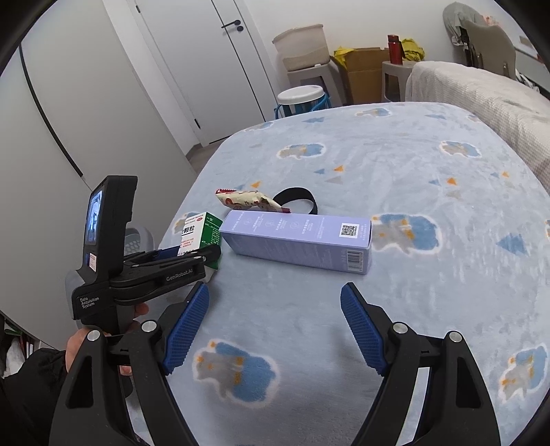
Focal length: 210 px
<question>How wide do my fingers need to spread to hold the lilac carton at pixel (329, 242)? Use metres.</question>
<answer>About 0.050 m</answer>
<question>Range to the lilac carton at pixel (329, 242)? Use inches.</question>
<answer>About 6.6 in</answer>
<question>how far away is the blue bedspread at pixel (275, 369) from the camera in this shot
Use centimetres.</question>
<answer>About 15.1 cm</answer>
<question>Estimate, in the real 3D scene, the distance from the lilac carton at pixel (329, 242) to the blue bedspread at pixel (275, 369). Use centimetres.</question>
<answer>About 11.8 cm</answer>
